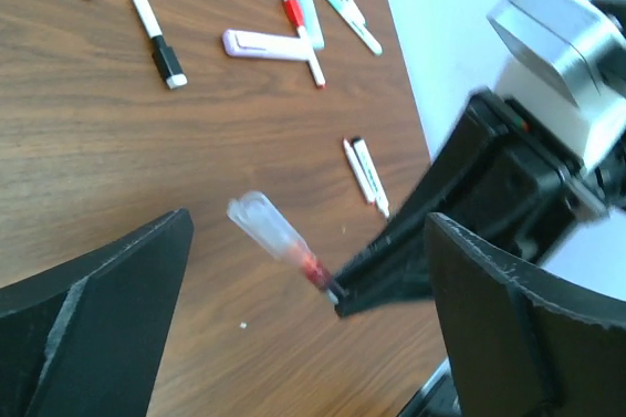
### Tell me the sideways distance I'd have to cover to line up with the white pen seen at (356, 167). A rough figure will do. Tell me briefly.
Estimate: 4 cm to the right.

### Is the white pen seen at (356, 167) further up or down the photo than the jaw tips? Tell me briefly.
The white pen seen at (356, 167) is further up in the photo.

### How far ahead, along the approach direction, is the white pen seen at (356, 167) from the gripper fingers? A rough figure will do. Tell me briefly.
About 25 cm.

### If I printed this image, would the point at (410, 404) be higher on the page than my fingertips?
No.

